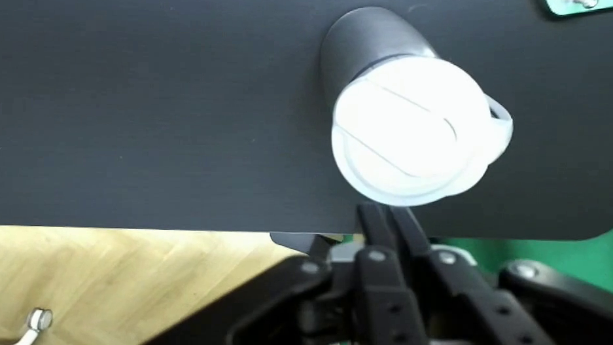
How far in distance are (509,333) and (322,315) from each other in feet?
0.151

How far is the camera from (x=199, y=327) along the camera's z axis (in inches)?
3.78

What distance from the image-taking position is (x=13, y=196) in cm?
55.8

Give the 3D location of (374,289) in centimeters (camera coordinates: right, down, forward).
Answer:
(1.5, 2.6, 10.5)

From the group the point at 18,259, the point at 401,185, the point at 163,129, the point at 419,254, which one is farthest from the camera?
the point at 18,259

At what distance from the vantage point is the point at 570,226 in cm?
56.4

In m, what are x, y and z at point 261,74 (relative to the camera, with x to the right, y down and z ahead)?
(-0.046, -0.100, 0.494)

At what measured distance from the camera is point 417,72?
0.290 meters

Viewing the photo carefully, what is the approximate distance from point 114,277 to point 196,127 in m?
1.220

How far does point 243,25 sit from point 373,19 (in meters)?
0.133

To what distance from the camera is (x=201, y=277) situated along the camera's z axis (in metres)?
1.554

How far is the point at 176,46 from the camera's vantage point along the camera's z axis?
1.585ft

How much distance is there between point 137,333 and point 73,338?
231mm

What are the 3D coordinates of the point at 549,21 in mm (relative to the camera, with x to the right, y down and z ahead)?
(233, -144, 468)

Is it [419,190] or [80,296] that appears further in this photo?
[80,296]

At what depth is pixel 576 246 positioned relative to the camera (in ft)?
1.900

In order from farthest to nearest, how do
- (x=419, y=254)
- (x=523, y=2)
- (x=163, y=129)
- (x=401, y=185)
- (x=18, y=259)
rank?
(x=18, y=259) > (x=163, y=129) > (x=523, y=2) > (x=401, y=185) > (x=419, y=254)

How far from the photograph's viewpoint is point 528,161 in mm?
529

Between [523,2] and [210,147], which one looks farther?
[210,147]

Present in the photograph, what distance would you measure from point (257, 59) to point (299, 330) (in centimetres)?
40.0

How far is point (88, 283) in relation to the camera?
1.565m

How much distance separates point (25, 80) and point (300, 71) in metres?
0.288

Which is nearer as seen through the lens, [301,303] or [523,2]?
[301,303]
